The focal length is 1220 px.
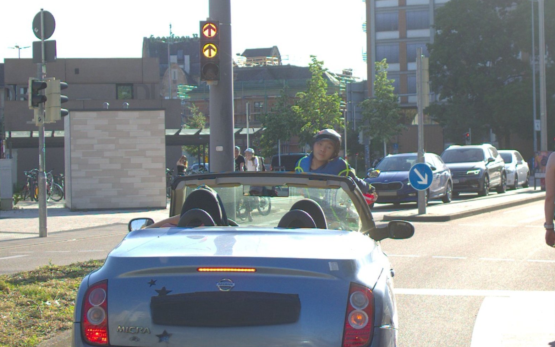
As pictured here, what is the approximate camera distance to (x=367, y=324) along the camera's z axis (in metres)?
6.06

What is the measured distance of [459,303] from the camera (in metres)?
12.5

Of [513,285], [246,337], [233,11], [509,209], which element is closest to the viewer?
[246,337]

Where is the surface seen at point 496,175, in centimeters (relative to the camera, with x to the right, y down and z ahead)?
(686, 6, 3820)

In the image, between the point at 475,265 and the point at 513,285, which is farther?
the point at 475,265

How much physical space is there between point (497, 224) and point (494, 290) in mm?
11175

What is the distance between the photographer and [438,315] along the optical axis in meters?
11.6

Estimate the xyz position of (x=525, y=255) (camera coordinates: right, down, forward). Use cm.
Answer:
(369, 121, 1814)

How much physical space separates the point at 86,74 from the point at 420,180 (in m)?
47.8

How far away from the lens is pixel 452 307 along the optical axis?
12.2 m

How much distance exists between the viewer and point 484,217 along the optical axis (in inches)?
1080

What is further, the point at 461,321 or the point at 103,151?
the point at 103,151

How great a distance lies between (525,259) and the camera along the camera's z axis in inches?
689

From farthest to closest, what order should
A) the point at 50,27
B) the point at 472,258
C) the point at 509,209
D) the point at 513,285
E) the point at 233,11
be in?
the point at 509,209 > the point at 50,27 > the point at 472,258 > the point at 233,11 > the point at 513,285

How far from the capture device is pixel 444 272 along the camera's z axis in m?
15.6

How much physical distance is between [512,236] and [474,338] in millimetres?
12031

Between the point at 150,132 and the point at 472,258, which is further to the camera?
the point at 150,132

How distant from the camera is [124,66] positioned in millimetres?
72229

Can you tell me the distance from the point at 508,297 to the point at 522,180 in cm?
3196

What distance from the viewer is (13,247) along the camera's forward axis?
22080mm

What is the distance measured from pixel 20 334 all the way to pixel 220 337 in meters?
4.08

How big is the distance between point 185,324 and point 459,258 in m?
12.2

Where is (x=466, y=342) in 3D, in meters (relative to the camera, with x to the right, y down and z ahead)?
(1.53, 1.36, 9.86)
